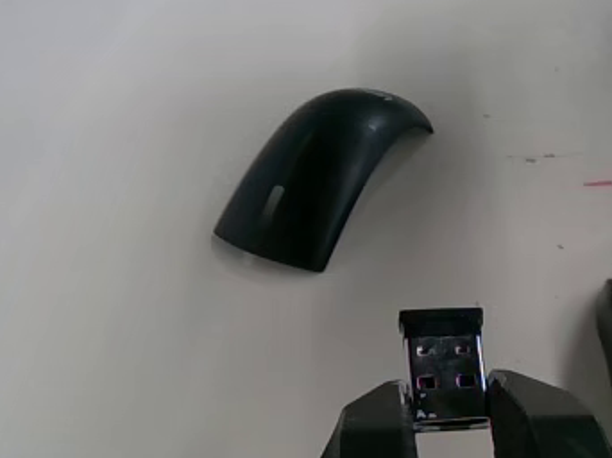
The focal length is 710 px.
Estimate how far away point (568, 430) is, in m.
0.08
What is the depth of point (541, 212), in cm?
28.3
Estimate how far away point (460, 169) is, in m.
0.31
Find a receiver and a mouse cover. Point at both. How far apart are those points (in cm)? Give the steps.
Receiver: pixel (442, 367), depth ≈ 10.9 cm
Mouse cover: pixel (315, 176), depth ≈ 28.6 cm
Gap across the image ≈ 7.7 cm
Depth gap = 28.6 - 10.9 = 17.7 cm
Straight-line distance = √(gap across the image² + depth gap²) = √(7.7² + 17.7²) = 19.3 cm
